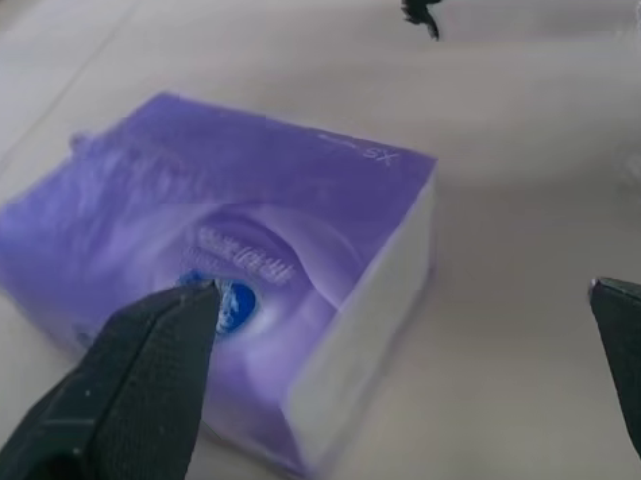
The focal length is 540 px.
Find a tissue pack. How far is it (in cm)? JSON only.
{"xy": [305, 221], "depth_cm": 15.5}
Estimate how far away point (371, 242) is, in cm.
14.8
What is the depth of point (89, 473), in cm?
5.7
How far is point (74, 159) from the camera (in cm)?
19.1
